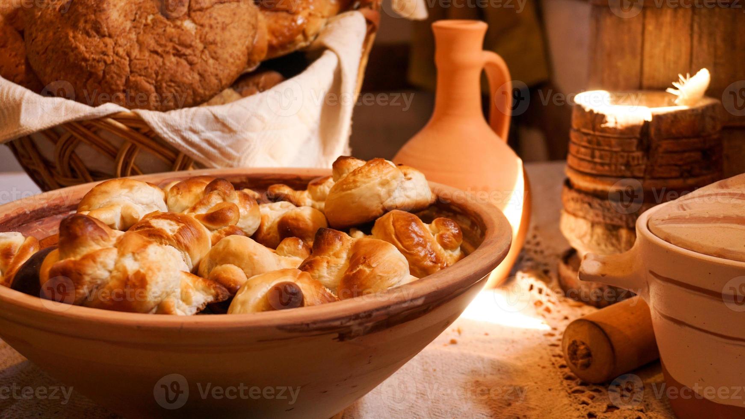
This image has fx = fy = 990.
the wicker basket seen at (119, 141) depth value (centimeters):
91
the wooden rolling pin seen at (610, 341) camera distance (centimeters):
80
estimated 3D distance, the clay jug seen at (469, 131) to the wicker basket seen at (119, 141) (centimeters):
34
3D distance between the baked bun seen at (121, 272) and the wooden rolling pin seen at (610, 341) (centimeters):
40
